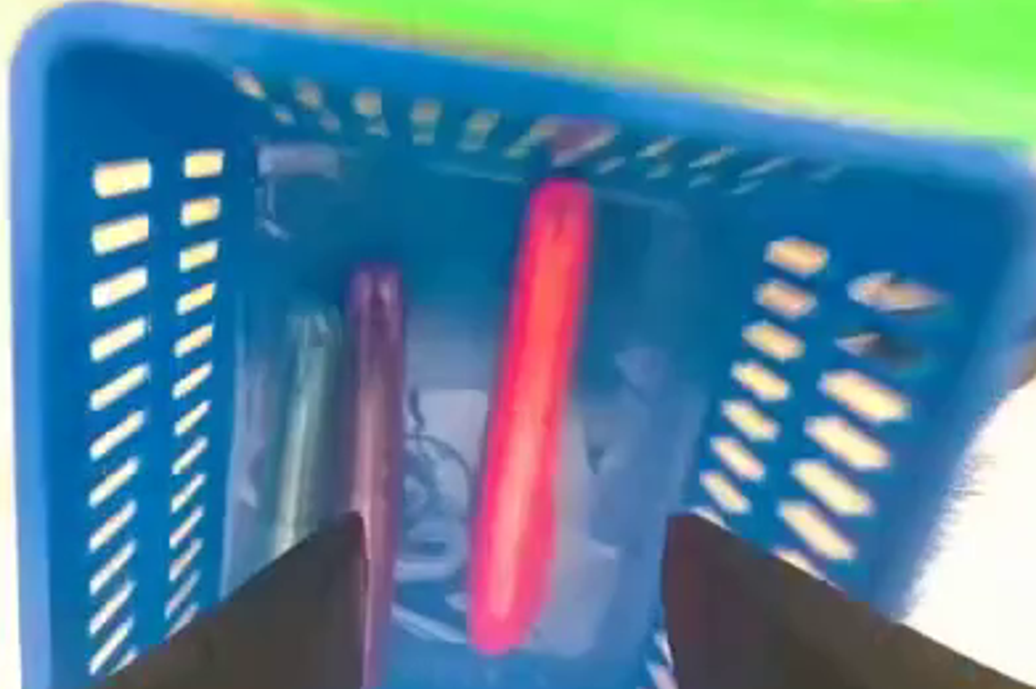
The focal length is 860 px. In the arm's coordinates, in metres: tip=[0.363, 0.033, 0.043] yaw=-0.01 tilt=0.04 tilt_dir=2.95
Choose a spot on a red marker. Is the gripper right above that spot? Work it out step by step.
Red marker: pixel (520, 414)
Going straight down, the gripper lands at: (508, 421)
Error right in the image ≈ 0.002 m
Error up in the image ≈ 0.002 m
Image right, in the arm's axes = (cos(yaw), sin(yaw)) = (cos(-0.01), sin(-0.01)) = (1.000, -0.010)
Image up, in the arm's axes = (-sin(yaw), cos(yaw)) = (0.010, 1.000)
Move = error right × image right + error up × image up = 0.002 × (1.000, -0.010) + 0.002 × (0.010, 1.000) = (0.002, 0.002) m
Target = tip + move = (0.363, 0.033) + (0.002, 0.002) = (0.365, 0.035) m
Distance to move = √(0.002² + 0.002²) = 0.003 m
Lined up (within 0.02 m)? 0.003 < 0.02, so yes
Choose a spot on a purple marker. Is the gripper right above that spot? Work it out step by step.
Purple marker: pixel (369, 427)
Going straight down, the gripper lands at: (508, 421)
Error right in the image ≈ -0.025 m
Error up in the image ≈ -0.002 m
Image right, in the arm's axes = (cos(yaw), sin(yaw)) = (cos(-0.01), sin(-0.01)) = (1.000, -0.010)
Image up, in the arm's axes = (-sin(yaw), cos(yaw)) = (0.010, 1.000)
Move = error right × image right + error up × image up = -0.025 × (1.000, -0.010) + (-0.002) × (0.010, 1.000) = (-0.025, -0.002) m
Target = tip + move = (0.363, 0.033) + (-0.025, -0.002) = (0.338, 0.031) m
Distance to move = √((-0.025)² + (-0.002)²) = 0.025 m
Lined up (within 0.02 m)? 0.025 ≥ 0.02, so no
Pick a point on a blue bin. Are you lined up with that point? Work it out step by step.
Blue bin: pixel (102, 377)
Going straight down, the gripper lands at: (508, 421)
Error right in the image ≈ -0.054 m
Error up in the image ≈ 0.020 m
Image right, in the arm's axes = (cos(yaw), sin(yaw)) = (cos(-0.01), sin(-0.01)) = (1.000, -0.010)
Image up, in the arm's axes = (-sin(yaw), cos(yaw)) = (0.010, 1.000)
Move = error right × image right + error up × image up = -0.054 × (1.000, -0.010) + 0.020 × (0.010, 1.000) = (-0.054, 0.021) m
Target = tip + move = (0.363, 0.033) + (-0.054, 0.021) = (0.309, 0.054) m
Distance to move = √((-0.054)² + 0.021²) = 0.058 m
Lined up (within 0.02 m)? 0.058 ≥ 0.02, so no
